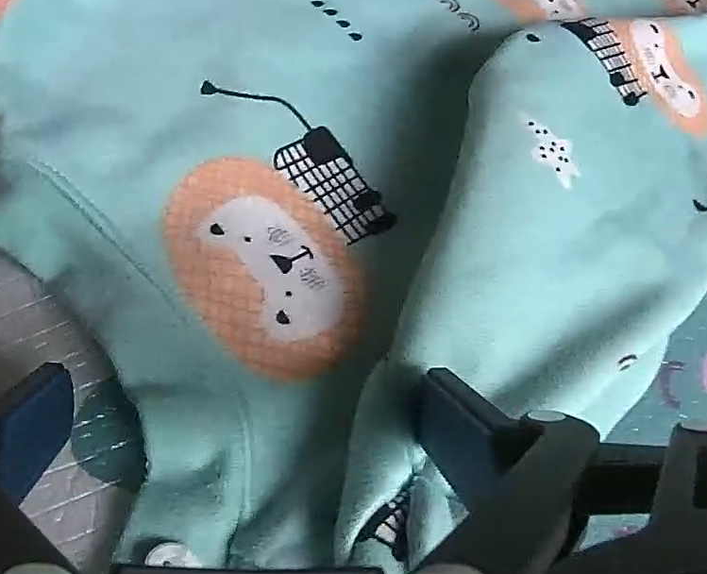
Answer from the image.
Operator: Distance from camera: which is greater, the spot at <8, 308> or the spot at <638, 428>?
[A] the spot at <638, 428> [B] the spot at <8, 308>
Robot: [A]
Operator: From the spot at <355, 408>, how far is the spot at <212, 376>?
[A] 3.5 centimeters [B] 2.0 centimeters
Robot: [A]
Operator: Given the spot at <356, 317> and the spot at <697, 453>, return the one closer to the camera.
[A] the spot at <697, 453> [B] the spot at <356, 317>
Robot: [A]
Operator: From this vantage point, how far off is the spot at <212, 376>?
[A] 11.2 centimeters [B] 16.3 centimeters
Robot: [B]
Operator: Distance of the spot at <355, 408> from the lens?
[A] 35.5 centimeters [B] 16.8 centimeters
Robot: [B]
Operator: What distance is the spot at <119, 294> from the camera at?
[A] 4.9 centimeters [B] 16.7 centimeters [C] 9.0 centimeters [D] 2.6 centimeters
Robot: [B]
